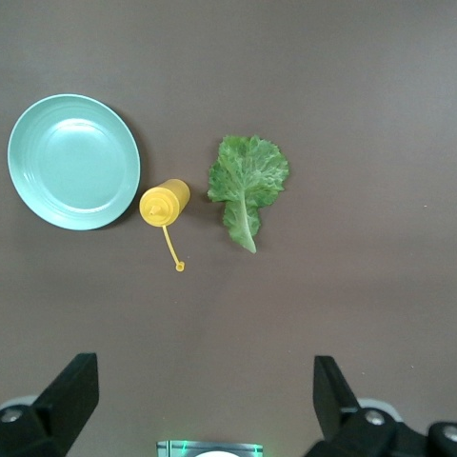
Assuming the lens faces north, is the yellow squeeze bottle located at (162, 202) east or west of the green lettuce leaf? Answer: west
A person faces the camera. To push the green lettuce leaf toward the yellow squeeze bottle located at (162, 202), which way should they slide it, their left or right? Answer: right
